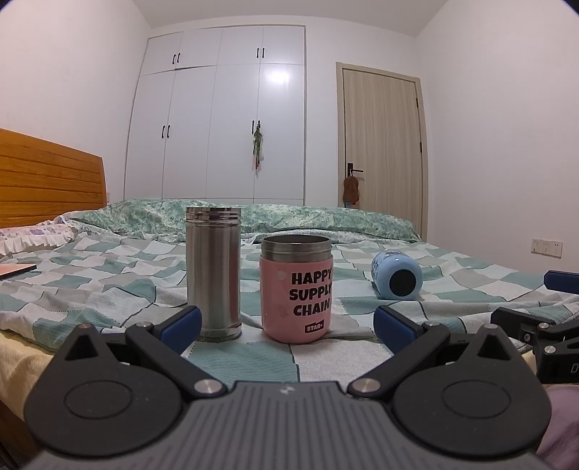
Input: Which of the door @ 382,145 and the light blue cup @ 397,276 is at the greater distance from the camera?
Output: The door.
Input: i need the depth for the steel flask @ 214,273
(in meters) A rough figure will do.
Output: About 0.27 m.
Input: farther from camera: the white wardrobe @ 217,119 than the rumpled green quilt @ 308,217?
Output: Yes.
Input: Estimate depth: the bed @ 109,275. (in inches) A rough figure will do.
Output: About 20 in.
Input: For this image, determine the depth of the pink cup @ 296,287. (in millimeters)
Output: About 270 mm.
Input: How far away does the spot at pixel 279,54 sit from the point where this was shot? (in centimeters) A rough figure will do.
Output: About 219 cm.
